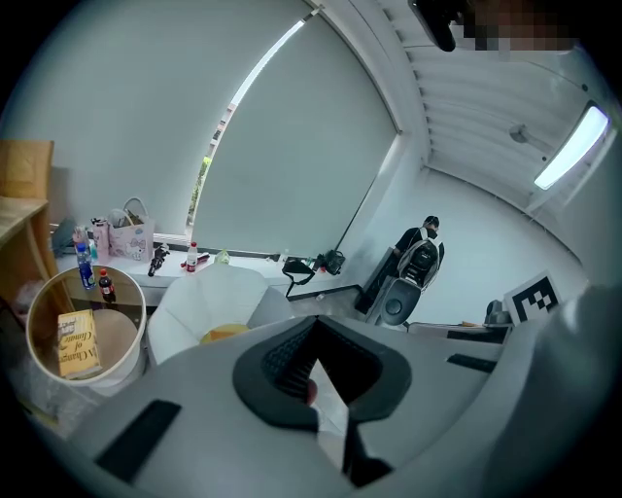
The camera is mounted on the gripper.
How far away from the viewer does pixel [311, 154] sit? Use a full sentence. Pixel [311, 154] appears at a camera distance of 1.07 meters.
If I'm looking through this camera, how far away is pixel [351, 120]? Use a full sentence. Seen from the camera, pixel [351, 120] lies at a depth of 1.09 meters.
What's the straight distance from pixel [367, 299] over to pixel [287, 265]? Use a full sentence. Pixel [367, 299] and pixel [287, 265] are 1.41 meters apart.
